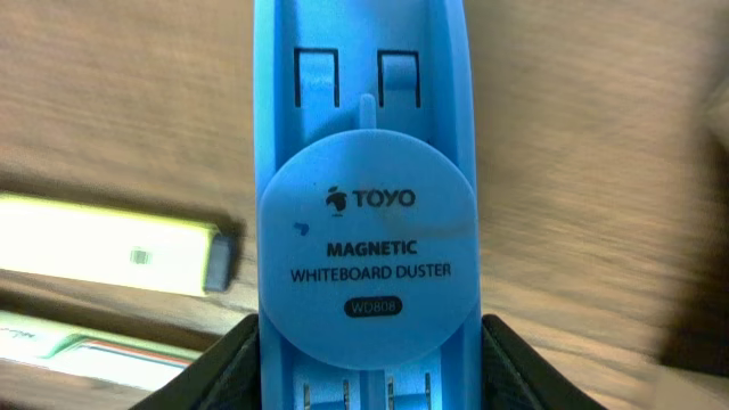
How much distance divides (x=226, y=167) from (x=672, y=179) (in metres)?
0.190

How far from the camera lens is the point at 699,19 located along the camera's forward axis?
0.524 ft

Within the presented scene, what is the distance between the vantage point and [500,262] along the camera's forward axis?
155mm

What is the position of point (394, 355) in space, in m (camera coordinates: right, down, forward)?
(0.006, 0.032, 0.078)

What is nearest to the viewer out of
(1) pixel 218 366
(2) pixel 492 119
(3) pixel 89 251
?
(1) pixel 218 366

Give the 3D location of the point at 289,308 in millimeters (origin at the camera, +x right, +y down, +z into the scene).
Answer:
(-16, 21, 76)

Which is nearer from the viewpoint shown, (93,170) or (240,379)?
(240,379)

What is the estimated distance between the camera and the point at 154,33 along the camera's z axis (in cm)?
14.9

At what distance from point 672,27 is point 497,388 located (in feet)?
0.581

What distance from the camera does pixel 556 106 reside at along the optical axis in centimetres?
15.7

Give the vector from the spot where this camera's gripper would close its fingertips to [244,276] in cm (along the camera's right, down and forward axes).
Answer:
(-4.9, -0.5, 5.5)

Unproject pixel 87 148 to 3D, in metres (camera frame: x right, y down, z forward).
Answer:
(-0.113, -0.023, 0.148)

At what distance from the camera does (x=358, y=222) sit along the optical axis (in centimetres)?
7.8

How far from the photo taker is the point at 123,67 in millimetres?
148

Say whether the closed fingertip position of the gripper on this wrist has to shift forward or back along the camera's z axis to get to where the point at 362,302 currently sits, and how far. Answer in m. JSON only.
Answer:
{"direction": "back", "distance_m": 0.018}

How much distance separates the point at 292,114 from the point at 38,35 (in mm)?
138

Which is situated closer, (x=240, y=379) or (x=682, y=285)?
(x=240, y=379)

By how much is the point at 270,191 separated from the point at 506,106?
0.119 m

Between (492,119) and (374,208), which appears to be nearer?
(374,208)

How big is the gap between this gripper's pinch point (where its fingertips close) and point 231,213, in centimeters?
8.3

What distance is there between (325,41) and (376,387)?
8.1 centimetres

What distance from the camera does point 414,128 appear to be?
9.0 cm

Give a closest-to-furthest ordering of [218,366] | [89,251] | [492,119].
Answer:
[218,366] → [89,251] → [492,119]

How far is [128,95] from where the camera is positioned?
5.85 inches

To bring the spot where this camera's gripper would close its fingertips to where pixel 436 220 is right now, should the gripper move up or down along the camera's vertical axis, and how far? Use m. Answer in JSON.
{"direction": "up", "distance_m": 0.031}

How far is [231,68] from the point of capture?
15.0 centimetres

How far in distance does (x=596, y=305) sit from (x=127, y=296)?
7.70 inches
